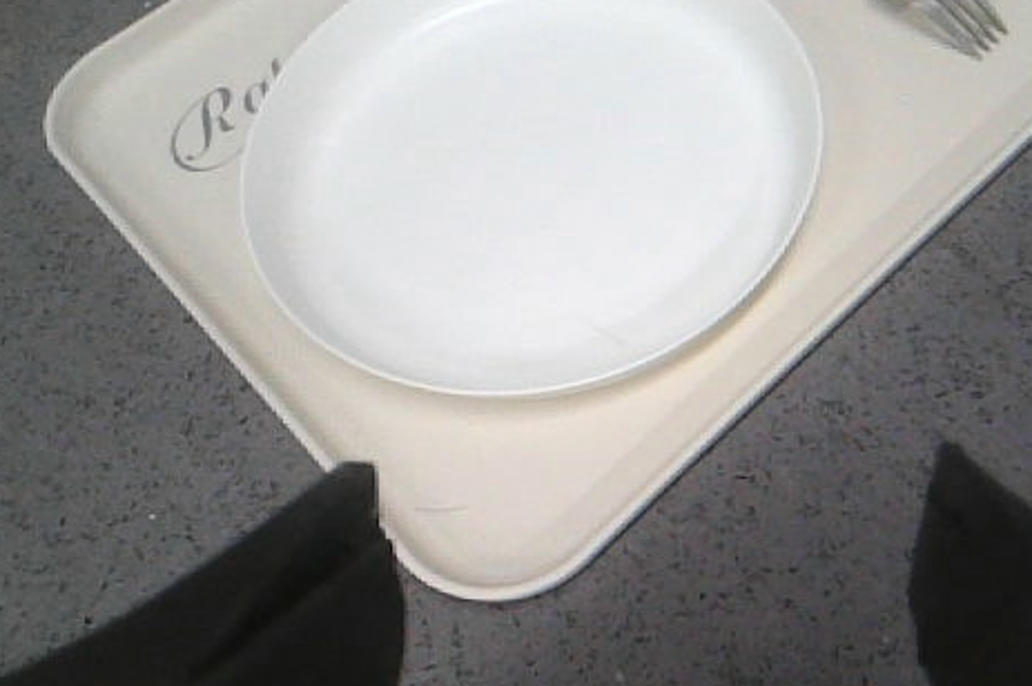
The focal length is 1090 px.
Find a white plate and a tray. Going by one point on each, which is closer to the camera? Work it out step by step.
White plate: pixel (527, 165), depth ≈ 36.5 cm
Tray: pixel (509, 493), depth ≈ 30.6 cm
Depths: 30.6 < 36.5
Closer: tray
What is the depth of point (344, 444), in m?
0.317
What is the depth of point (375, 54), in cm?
39.2
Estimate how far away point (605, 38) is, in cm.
39.2
